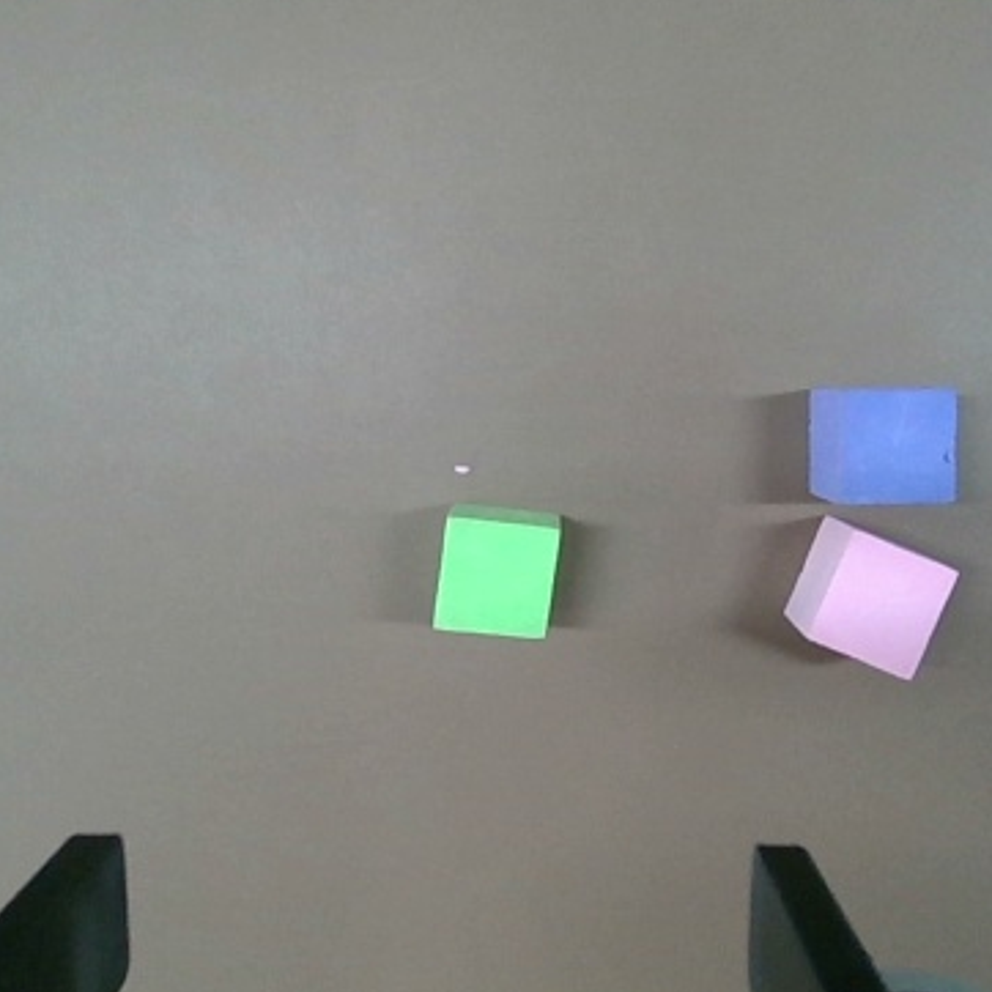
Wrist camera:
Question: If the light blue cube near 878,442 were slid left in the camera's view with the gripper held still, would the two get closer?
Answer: Yes.

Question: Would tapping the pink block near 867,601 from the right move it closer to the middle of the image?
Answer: Yes.

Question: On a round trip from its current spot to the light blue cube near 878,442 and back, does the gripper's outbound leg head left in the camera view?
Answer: No.

